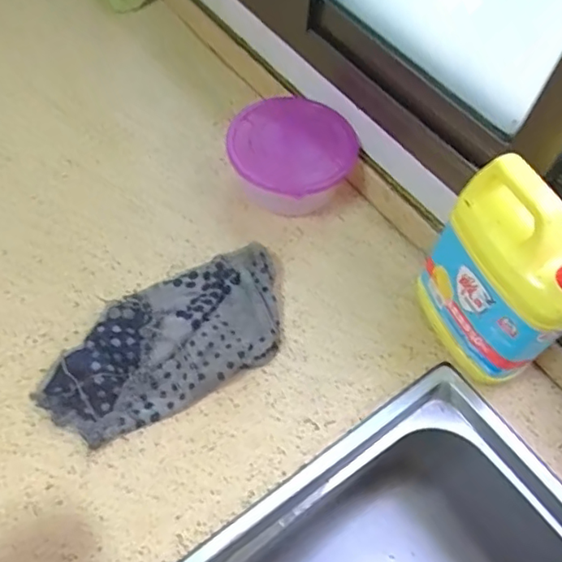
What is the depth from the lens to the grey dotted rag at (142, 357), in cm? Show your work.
Opposite edges: (36, 402), (274, 281)
Physical span parallel to the image plane: about 28.6 cm
Span in the image = sqrt((274 - 36)^2 + (402 - 281)^2) = 267 px
Focal length: about 560 px
Distance from the camera = focal length * physical span / span in the image = 560 * 28.6 / 267 = 60.0 cm
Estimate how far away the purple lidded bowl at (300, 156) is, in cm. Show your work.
Opposite edges: (225, 150), (359, 150)
Physical span parallel to the image plane: about 17.1 cm
Span in the image = 359 - 225 = 134 px
Distance from the camera = focal length * physical span / span in the image = 560 * 17.1 / 134 = 71.5 cm
